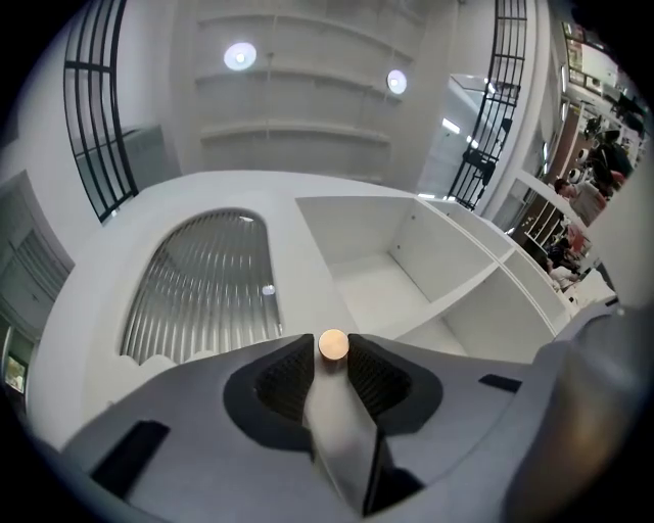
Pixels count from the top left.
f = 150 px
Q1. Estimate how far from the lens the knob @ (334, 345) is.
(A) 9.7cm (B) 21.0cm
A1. A

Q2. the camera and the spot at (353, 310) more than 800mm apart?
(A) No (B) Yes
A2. A

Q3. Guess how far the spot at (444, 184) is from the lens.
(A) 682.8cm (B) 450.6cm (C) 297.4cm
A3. B

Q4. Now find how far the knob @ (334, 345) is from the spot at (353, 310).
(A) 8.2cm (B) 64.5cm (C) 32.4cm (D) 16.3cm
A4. C

